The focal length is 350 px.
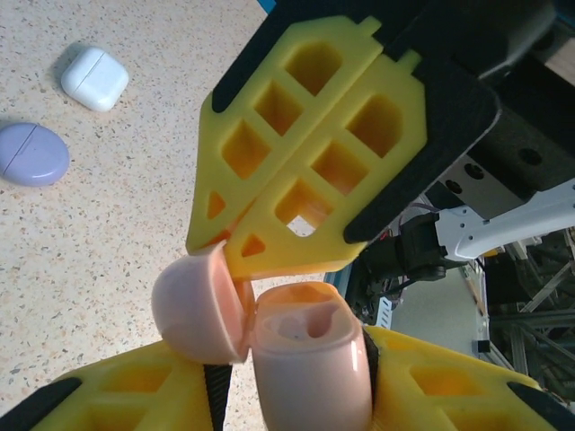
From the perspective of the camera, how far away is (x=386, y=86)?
70mm

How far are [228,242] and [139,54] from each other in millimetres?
372

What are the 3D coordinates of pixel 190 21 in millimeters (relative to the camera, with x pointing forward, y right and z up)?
(440, -124, 245)

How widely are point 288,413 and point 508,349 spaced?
13.151 feet

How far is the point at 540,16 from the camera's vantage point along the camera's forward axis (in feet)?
0.22

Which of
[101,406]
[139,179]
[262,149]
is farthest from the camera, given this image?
[139,179]

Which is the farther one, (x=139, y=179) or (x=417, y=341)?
(x=139, y=179)

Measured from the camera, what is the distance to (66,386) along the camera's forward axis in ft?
0.20

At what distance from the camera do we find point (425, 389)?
68 mm

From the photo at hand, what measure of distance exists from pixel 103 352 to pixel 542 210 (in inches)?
17.08

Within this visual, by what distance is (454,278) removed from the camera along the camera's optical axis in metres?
0.84

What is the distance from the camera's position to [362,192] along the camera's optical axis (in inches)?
2.81

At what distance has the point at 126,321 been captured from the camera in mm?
288

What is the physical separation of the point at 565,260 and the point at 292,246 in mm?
4029

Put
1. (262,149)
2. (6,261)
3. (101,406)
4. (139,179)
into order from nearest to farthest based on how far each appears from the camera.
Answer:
(101,406), (262,149), (6,261), (139,179)

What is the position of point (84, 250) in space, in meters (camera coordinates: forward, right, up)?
(0.281, -0.164, -0.029)

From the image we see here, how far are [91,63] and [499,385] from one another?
1.190 feet

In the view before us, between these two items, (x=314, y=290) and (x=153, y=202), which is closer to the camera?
(x=314, y=290)

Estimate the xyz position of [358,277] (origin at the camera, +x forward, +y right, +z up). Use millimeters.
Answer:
(529, 108, -95)

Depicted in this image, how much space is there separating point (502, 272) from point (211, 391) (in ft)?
12.35

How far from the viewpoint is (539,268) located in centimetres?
329.8

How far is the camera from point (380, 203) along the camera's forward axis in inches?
2.77

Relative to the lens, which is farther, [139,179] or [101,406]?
[139,179]
